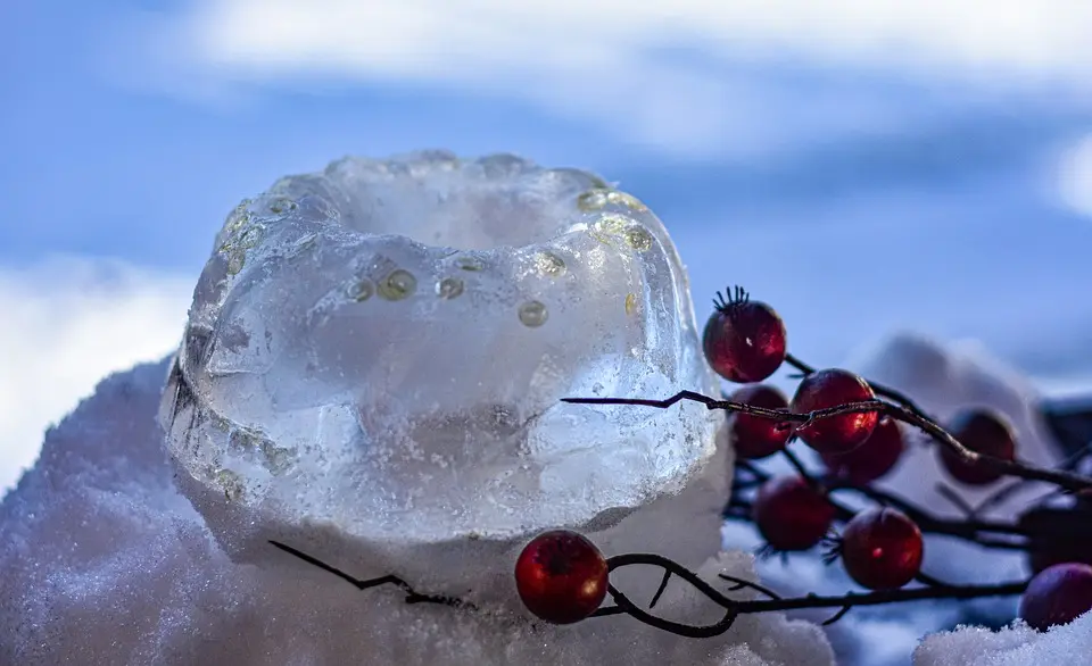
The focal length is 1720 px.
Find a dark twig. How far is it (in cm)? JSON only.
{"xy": [702, 587], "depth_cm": 32.5}
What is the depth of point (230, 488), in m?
0.33
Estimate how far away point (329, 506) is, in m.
0.33
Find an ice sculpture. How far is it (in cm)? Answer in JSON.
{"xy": [443, 371], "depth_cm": 32.1}
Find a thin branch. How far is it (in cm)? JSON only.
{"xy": [379, 582], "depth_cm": 32.4}
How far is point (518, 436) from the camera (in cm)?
32.5
